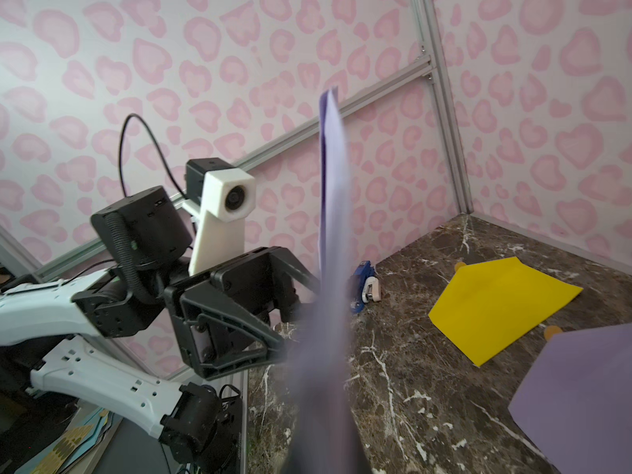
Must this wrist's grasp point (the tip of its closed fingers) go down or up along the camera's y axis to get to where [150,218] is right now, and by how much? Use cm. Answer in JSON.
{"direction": "up", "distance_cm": 6.6}

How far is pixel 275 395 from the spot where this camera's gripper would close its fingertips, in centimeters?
52.7

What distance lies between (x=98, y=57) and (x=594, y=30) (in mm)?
839

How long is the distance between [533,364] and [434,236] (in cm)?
39.5

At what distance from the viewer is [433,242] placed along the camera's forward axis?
717mm

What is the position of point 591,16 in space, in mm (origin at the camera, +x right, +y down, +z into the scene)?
(383, -285, 358)

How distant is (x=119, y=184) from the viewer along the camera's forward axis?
60.9 cm

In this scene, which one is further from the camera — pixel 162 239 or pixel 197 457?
pixel 197 457

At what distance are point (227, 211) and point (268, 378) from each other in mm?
501

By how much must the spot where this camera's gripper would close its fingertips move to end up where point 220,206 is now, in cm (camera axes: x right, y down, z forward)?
(-7.2, -7.1, 9.9)

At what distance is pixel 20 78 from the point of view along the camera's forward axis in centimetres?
52.1

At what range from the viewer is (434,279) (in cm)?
60.6

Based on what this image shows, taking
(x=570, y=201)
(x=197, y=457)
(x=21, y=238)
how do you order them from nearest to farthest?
(x=197, y=457) → (x=570, y=201) → (x=21, y=238)

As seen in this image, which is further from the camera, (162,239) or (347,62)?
(347,62)

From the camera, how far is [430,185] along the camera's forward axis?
0.760m

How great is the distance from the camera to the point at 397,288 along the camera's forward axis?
63.4 centimetres

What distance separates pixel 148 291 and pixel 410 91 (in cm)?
69.0

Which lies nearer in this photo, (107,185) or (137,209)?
(137,209)

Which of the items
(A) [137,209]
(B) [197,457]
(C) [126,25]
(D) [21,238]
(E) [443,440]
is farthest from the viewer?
(D) [21,238]

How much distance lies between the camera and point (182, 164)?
624mm

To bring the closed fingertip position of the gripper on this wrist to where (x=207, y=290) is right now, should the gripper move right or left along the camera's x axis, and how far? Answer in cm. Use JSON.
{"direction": "left", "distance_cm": 8.1}

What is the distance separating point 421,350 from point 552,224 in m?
0.388

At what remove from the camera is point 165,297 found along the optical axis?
0.200 meters

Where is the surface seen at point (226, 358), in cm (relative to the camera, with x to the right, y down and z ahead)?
(-6.5, 8.3, 19.4)

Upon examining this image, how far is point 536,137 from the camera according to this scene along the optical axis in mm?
505

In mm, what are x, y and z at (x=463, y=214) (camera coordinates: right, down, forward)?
(428, -61, 757)

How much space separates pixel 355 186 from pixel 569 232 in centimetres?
46.8
